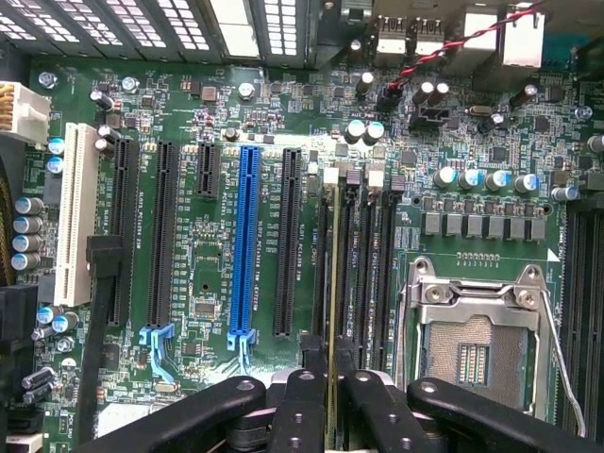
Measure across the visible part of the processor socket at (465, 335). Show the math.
Physical size ≈ 7.5 cm
Edges: (403, 330), (549, 343)
Size in pixels = √((549 - 403)² + (343 - 330)²) = 147 px
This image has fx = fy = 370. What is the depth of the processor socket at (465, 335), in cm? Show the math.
Depth = focal length × physical size / size in pixels = 370 × 7.5 / 147 = 18.9 cm
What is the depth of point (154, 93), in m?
0.188
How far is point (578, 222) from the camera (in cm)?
18.4
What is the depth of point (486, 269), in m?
0.187
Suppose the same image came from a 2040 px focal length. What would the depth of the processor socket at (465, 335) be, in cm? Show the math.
Depth = focal length × physical size / size in pixels = 2040 × 7.5 / 147 = 104.1 cm
